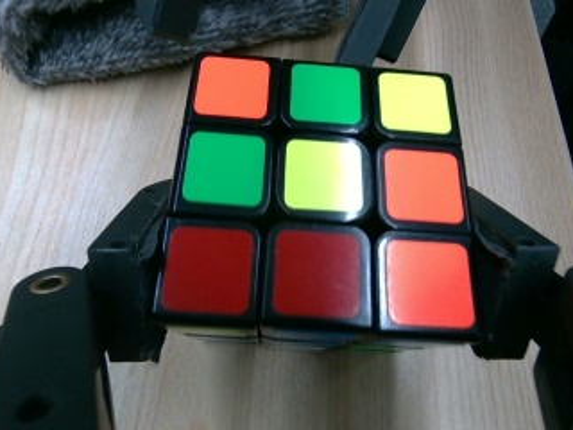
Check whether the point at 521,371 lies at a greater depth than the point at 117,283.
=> Yes
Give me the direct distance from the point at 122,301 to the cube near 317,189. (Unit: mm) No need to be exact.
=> 38
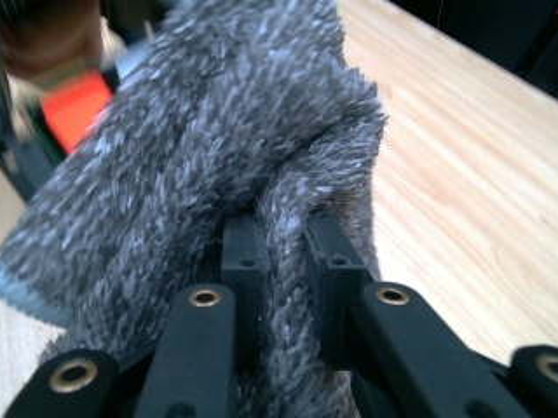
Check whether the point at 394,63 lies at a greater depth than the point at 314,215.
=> Yes
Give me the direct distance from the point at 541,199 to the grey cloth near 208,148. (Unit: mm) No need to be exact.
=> 326
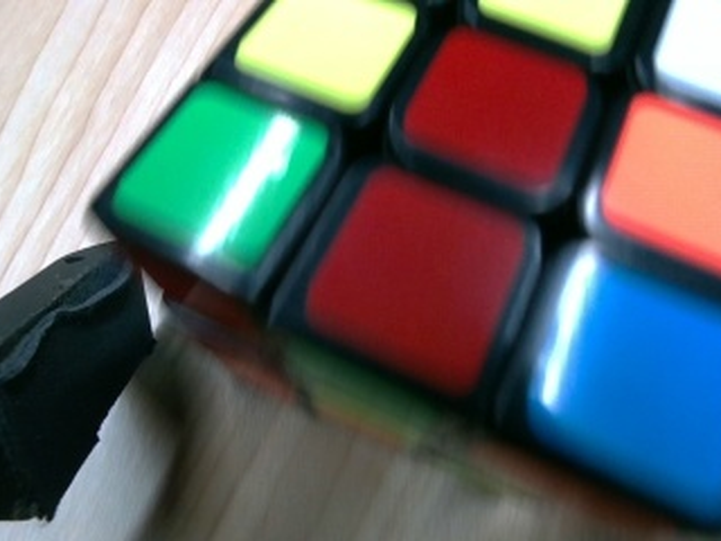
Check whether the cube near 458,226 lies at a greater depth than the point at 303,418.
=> No
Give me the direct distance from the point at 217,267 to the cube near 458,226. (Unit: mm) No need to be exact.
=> 26
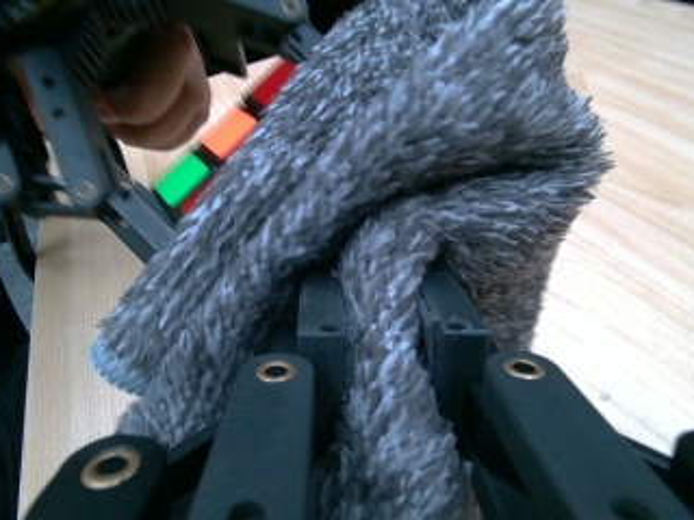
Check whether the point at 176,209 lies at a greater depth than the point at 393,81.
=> Yes
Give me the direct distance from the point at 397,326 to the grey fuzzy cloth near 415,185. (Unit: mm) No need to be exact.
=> 26
